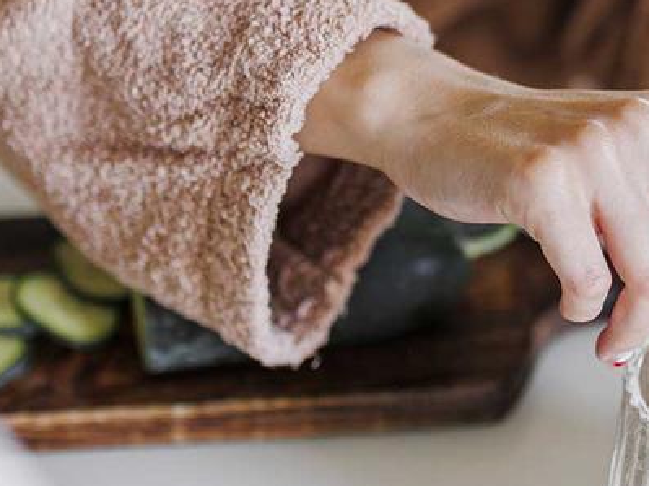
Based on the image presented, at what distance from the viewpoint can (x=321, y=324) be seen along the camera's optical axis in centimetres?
65

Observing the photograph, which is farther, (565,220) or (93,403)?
(93,403)

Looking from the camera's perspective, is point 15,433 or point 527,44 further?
point 527,44

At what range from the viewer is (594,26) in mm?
898

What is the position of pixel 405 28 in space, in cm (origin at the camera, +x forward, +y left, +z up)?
(58, -3, 8)

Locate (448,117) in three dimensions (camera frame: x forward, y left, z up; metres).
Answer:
(0.55, -0.04, 0.04)

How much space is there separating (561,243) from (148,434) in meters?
0.26

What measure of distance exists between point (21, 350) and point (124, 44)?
0.57ft

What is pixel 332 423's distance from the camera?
69 cm

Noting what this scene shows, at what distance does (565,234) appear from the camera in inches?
19.8

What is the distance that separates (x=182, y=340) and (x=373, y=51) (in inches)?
7.2

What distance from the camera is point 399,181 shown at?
0.57m

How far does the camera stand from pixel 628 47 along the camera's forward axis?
848mm

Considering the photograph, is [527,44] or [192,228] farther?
[527,44]

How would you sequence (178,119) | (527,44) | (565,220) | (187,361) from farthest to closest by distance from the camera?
(527,44) > (187,361) > (178,119) > (565,220)

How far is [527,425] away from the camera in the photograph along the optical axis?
701 mm

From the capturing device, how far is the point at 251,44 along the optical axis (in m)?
0.58

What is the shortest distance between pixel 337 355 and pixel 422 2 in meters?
0.28

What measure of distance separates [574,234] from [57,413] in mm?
276

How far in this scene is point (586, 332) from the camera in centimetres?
74

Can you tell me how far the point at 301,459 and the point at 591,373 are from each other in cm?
13

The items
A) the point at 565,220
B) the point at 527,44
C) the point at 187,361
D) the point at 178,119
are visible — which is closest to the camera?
the point at 565,220

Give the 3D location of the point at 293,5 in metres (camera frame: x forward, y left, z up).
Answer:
(0.58, 0.01, 0.08)
